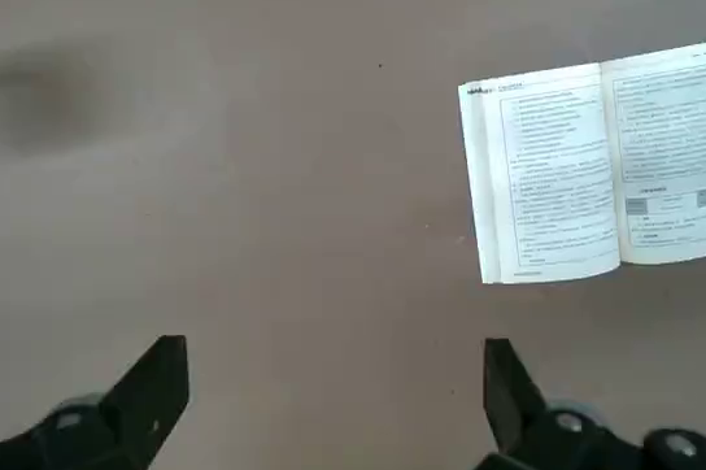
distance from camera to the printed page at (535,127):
551 mm
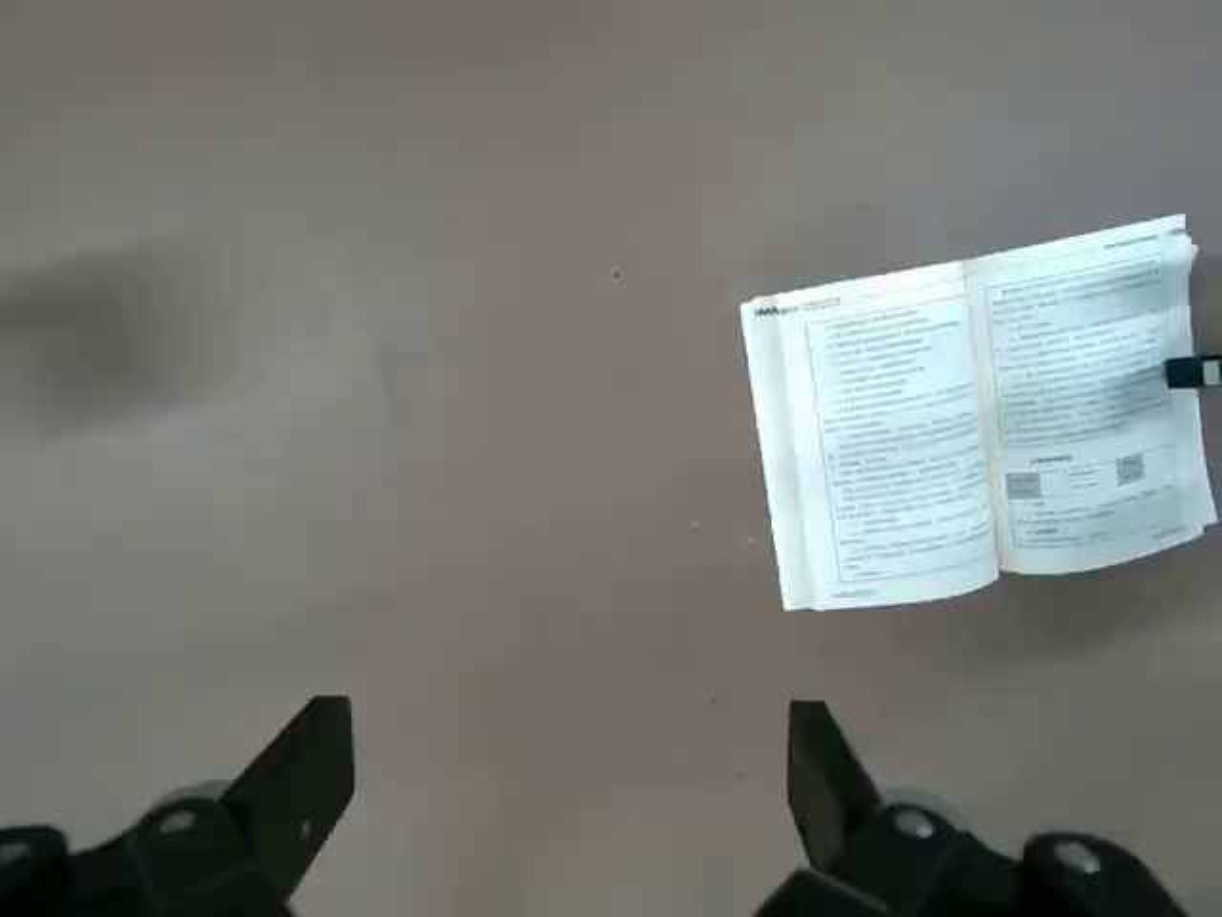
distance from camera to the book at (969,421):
528 mm
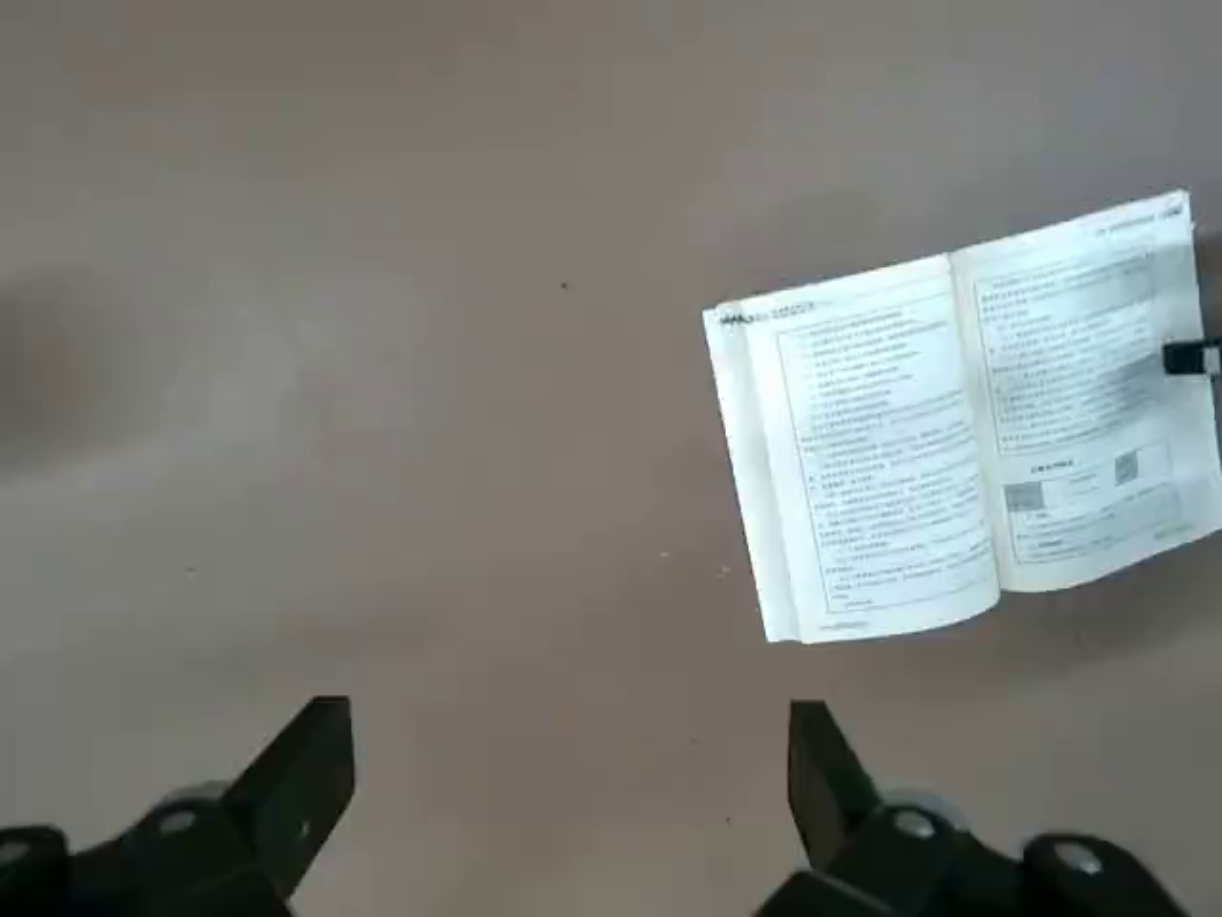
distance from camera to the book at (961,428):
476 mm
